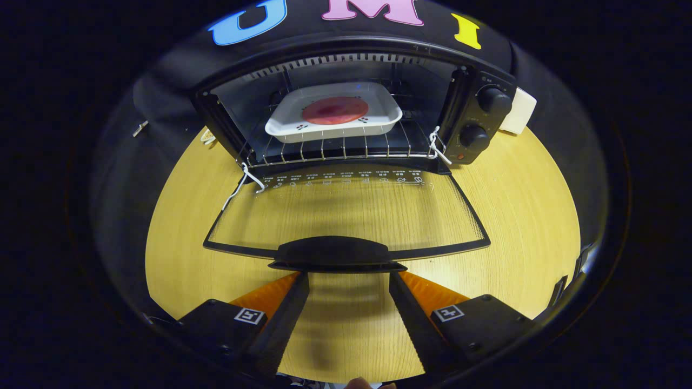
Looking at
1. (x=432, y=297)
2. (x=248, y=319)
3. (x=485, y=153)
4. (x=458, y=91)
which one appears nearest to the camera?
(x=248, y=319)

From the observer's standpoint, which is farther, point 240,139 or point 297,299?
point 240,139

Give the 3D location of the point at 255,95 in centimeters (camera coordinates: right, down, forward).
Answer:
(-14.1, -18.2, 18.9)

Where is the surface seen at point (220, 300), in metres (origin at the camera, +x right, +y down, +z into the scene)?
(-0.182, 0.159, 0.157)

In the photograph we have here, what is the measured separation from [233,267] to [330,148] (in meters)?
0.216

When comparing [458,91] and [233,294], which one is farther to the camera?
[233,294]

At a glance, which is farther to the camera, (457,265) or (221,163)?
(221,163)

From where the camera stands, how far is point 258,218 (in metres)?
0.215

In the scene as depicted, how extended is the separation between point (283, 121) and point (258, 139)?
0.188 feet

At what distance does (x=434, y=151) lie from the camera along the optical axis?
0.182 m

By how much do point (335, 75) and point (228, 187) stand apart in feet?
0.994

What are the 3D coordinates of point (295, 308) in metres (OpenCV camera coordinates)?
(-0.039, 0.087, 0.100)

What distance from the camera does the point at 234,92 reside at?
0.437 feet

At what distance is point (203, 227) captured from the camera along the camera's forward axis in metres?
0.213

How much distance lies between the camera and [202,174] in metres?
0.271

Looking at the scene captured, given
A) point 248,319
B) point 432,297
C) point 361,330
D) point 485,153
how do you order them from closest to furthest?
point 248,319 < point 432,297 < point 361,330 < point 485,153

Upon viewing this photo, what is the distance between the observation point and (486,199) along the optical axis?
0.215m

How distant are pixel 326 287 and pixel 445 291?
0.410ft

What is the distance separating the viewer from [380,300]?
161 millimetres

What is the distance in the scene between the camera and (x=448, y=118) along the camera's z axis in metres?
0.150

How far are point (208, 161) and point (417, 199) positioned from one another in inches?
16.47

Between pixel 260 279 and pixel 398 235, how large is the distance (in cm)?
17.8

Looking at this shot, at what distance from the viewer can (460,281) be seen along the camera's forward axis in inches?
6.39
